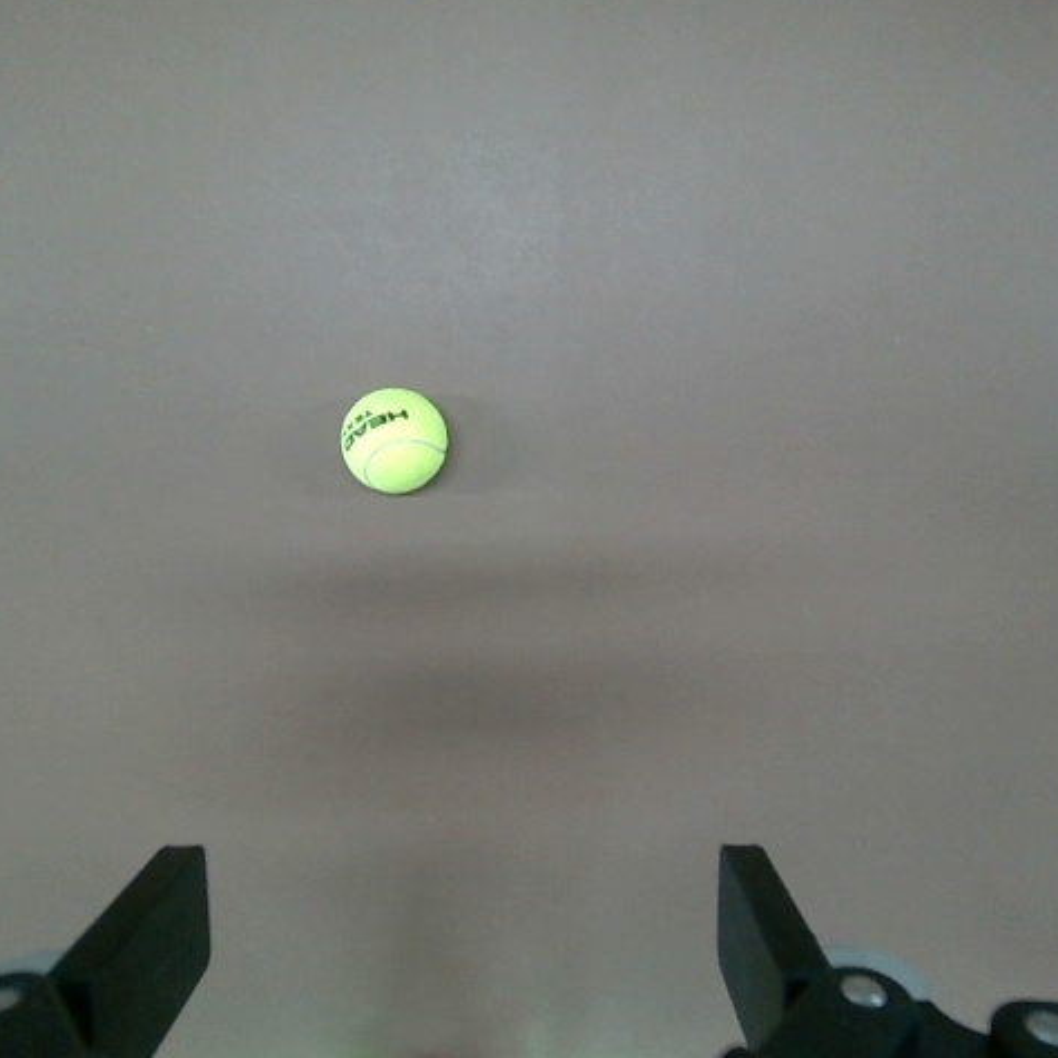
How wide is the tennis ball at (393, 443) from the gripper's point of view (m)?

About 0.067 m, judging by the image.

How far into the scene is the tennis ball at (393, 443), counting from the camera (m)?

Maybe 0.523 m.

